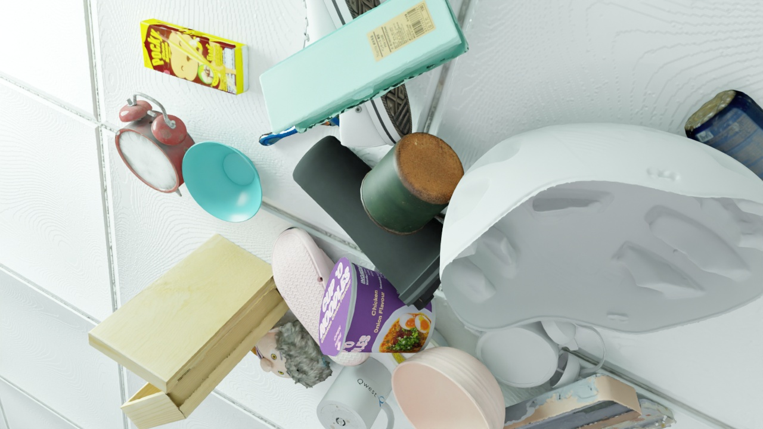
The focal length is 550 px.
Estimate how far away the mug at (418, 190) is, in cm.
57.2
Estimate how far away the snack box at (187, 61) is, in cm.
69.3
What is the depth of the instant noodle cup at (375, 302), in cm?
69.2
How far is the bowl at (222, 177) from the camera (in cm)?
74.8
